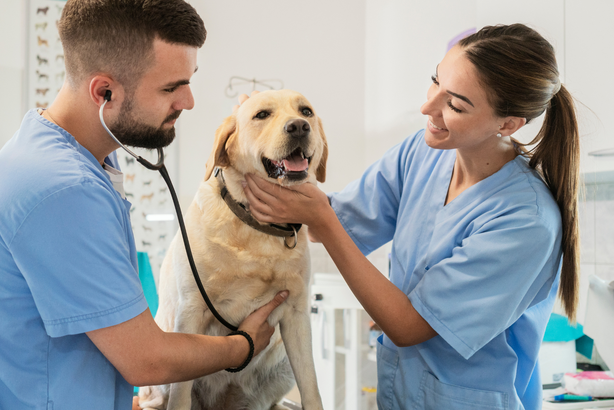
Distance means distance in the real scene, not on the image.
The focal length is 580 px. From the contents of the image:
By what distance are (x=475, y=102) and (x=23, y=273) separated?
34.7 inches

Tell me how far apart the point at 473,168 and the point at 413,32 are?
261 centimetres

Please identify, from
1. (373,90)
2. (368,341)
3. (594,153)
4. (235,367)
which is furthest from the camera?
(373,90)

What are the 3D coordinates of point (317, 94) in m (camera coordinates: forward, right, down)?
(4.02, 0.07, -0.77)

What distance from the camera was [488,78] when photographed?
1.18 metres

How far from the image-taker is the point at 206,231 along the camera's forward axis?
1.30m

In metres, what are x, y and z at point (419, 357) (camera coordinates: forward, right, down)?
(1.26, 0.24, 0.32)

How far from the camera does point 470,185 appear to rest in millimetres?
1299

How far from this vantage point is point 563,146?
1.23 meters

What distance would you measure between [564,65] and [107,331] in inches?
75.8

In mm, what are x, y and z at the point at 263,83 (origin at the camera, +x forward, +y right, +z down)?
(3718, -279, -779)

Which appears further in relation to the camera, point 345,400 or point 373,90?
point 373,90

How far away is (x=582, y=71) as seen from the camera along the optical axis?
2.09 metres

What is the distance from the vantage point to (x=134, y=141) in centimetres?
94

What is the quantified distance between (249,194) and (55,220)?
1.86ft

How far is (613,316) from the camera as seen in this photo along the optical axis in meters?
1.89

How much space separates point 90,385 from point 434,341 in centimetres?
70

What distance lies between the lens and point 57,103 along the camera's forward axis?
0.93 metres

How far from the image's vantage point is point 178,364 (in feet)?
2.98

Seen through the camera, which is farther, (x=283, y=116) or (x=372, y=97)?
(x=372, y=97)

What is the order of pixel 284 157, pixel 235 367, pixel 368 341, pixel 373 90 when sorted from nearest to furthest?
pixel 235 367
pixel 284 157
pixel 368 341
pixel 373 90

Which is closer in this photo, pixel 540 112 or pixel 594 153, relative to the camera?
pixel 540 112

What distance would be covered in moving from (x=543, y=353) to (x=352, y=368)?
4.42 ft
